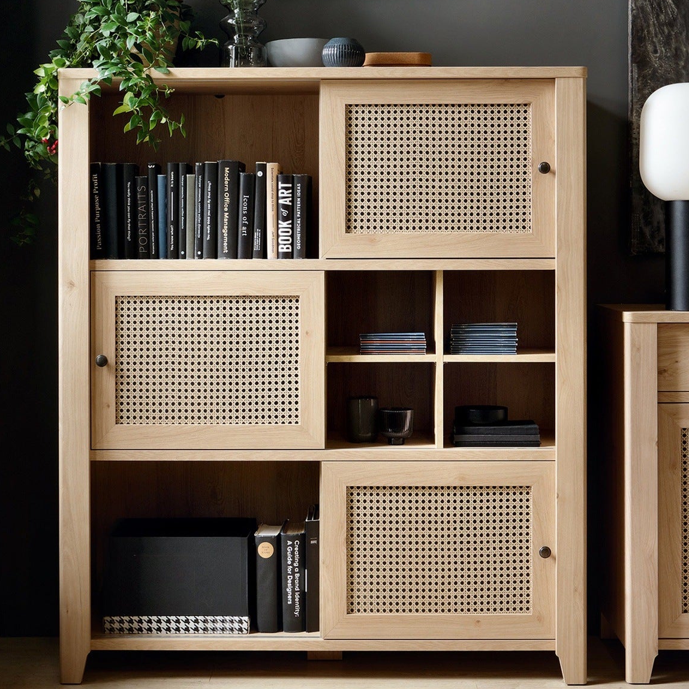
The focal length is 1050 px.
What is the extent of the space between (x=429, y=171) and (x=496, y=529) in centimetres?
91

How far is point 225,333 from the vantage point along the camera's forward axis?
8.61 feet

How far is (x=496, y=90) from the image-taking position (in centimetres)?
258

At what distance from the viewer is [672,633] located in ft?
8.68

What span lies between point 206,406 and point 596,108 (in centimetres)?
137

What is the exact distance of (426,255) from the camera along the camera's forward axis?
2.60 meters

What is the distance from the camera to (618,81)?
2947 mm

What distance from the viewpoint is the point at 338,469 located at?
8.67ft

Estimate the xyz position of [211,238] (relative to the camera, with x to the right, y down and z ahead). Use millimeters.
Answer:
(-335, -268, 2644)

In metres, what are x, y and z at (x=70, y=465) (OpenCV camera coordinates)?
(-0.68, 0.30, 2.63)

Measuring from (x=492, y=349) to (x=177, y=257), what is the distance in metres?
0.83

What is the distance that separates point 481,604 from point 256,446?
0.69 meters

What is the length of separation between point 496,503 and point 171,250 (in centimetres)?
104

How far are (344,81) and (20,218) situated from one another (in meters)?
0.97

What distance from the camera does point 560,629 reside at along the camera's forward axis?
104 inches

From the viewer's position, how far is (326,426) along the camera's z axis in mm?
2743

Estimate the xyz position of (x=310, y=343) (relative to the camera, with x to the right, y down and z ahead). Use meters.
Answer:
(-0.08, 0.00, 2.62)

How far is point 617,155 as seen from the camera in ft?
9.73
